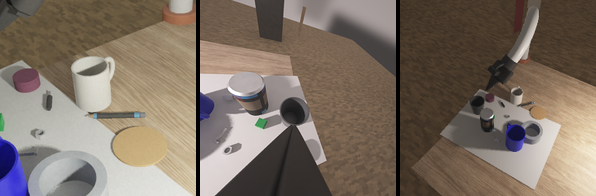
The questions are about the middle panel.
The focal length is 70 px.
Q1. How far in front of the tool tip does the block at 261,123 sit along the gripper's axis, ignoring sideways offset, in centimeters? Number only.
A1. 8.5

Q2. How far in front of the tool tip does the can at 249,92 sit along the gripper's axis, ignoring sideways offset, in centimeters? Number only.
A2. 3.1

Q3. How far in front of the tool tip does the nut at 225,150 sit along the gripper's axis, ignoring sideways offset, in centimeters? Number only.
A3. 4.5

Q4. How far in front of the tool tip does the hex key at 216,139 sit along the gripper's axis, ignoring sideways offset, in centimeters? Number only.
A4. 5.3

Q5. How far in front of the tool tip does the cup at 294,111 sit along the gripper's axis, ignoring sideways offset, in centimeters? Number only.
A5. 14.4

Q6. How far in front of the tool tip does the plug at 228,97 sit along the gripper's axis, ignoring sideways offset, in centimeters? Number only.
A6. 11.2

